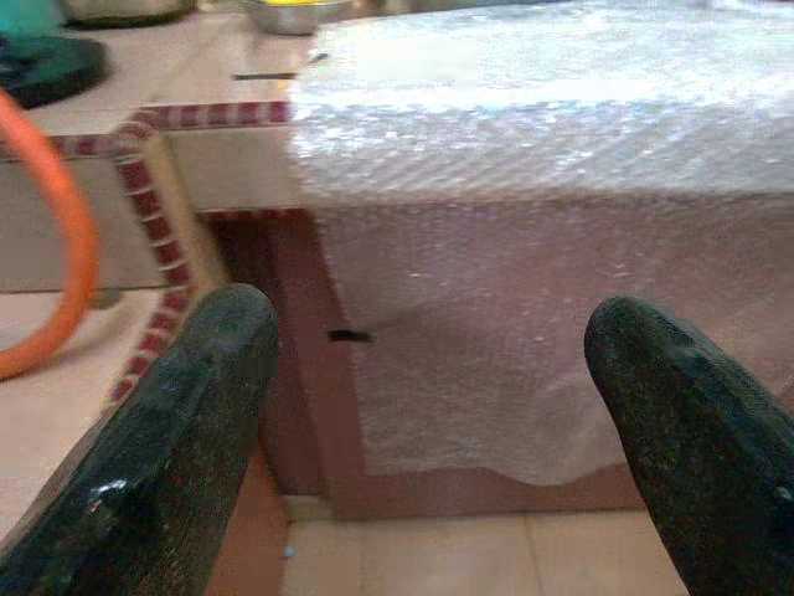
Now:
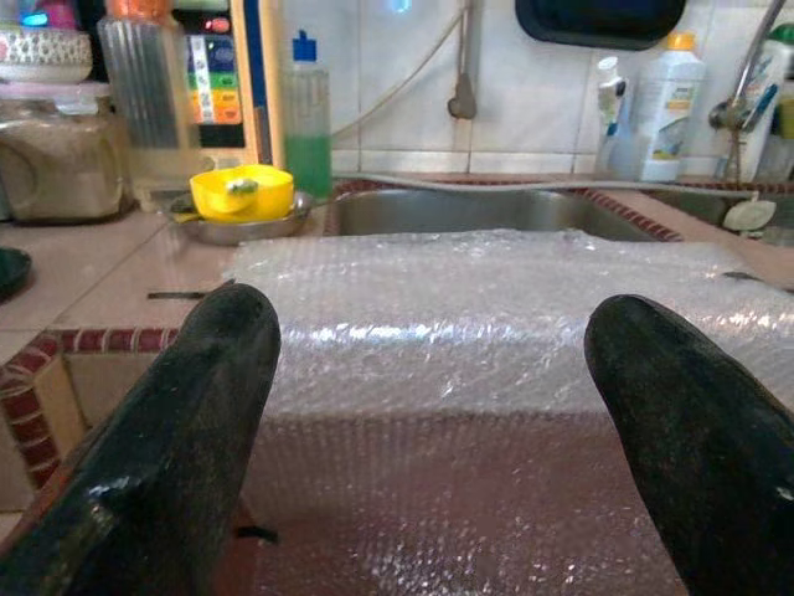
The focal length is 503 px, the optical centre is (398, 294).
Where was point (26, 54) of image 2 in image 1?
out of view
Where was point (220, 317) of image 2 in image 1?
on the gripper
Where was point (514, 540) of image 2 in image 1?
hidden
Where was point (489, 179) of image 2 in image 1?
out of view
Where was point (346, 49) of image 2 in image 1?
out of view
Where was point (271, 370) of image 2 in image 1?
on the gripper
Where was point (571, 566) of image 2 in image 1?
hidden
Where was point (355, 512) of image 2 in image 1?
[451, 307]
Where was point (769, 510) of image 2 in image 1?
on the gripper
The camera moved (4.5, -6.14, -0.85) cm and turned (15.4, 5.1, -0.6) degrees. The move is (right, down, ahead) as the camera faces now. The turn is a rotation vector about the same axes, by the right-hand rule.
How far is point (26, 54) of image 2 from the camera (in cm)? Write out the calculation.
Match in image 1: out of view, so can't triangulate
Estimated depth ~ 47.5 cm
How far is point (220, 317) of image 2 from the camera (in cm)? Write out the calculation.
Match in image 1: it moves with the camera, so can't triangulate
Estimated depth ~ 8.5 cm
